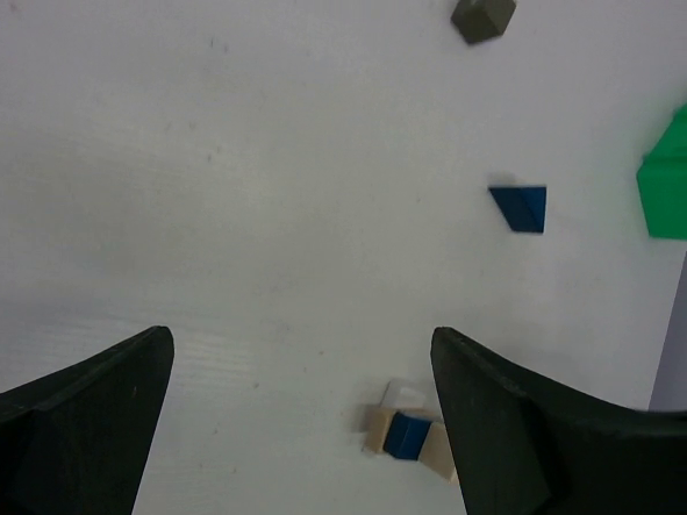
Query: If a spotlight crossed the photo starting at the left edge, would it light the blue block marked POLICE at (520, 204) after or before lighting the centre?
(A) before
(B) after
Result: (B) after
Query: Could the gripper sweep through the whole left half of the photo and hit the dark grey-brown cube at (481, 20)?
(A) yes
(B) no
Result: (B) no
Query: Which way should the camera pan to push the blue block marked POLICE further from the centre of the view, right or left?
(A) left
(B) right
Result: (A) left
